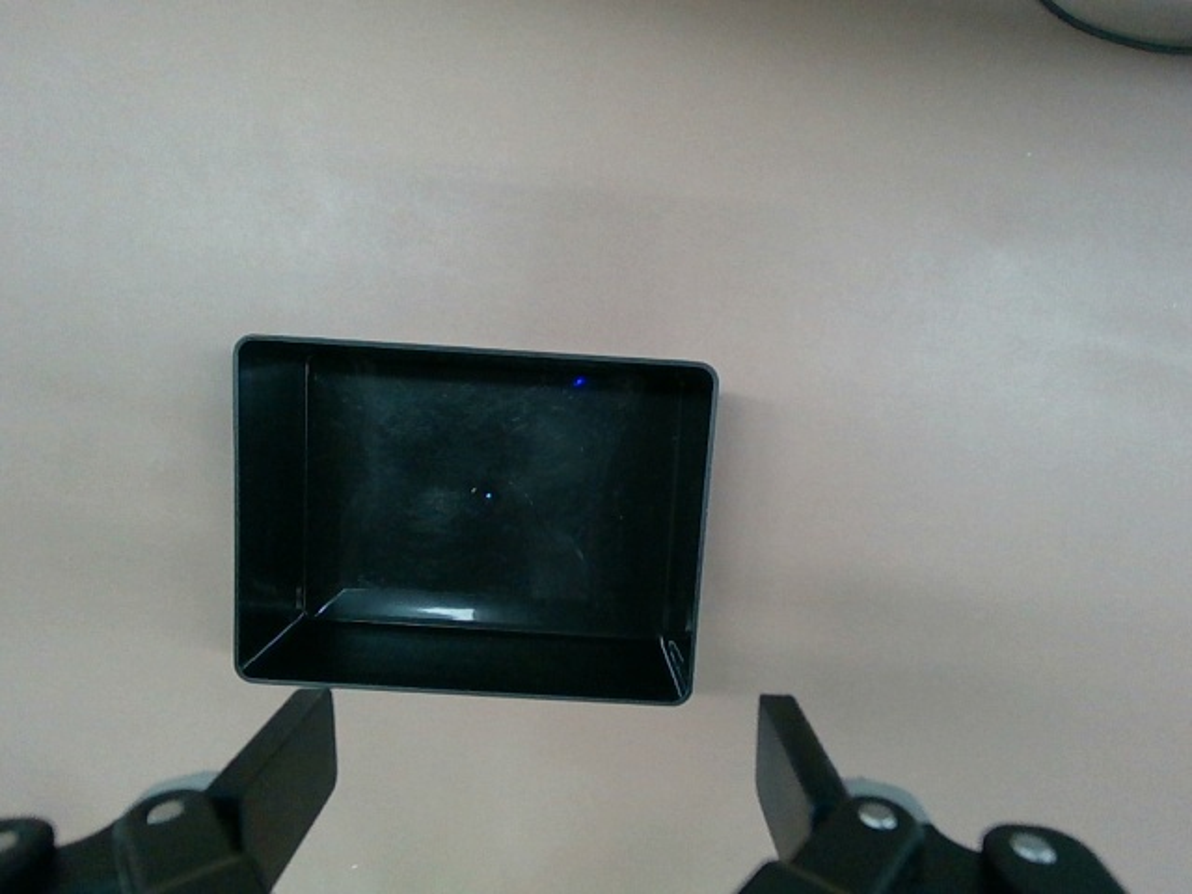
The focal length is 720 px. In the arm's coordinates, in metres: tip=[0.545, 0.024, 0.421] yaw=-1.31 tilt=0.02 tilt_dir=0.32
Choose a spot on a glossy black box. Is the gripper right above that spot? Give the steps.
Glossy black box: at (466, 520)
Going straight down, the gripper lands at: (583, 475)
Gap right in the image ≈ -0.096 m
Gap up in the image ≈ -0.035 m
Image right, in the arm's axes = (cos(yaw), sin(yaw)) = (cos(-1.31), sin(-1.31)) = (0.258, -0.966)
Image up, in the arm's axes = (-sin(yaw), cos(yaw)) = (0.966, 0.258)
Move = gap right · image right + gap up · image up = -0.096 · (0.258, -0.966) + (-0.035) · (0.966, 0.258) = (-0.059, 0.084) m
New position = tip + move = (0.545, 0.024) + (-0.059, 0.084) = (0.486, 0.108) m
Length of the move = √((-0.059)² + 0.084²) = 0.103 m
Lined up (within 0.02 m)? 0.103 ≥ 0.02, so no
